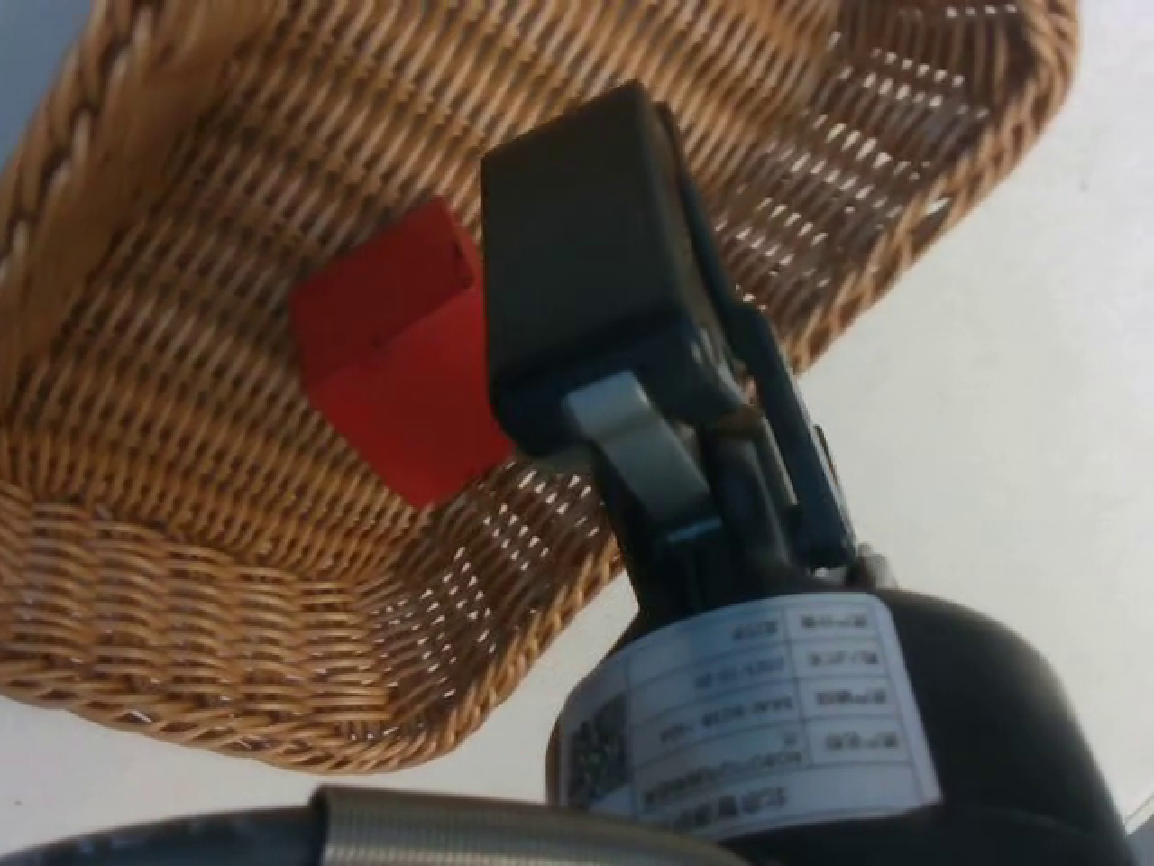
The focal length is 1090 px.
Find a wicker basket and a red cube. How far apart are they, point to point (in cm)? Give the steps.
Wicker basket: at (179, 542), depth: about 34.0 cm
Red cube: at (388, 352), depth: about 26.1 cm
Gap across the image: about 9.3 cm
Depth gap = 34.0 - 26.1 = 7.9 cm
Distance = sqrt(gap across the image^2 + depth gap^2) = sqrt(9.3^2 + 7.9^2) = 12.2 cm
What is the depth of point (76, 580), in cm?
31.3
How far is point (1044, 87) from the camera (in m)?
0.26
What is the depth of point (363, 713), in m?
0.35
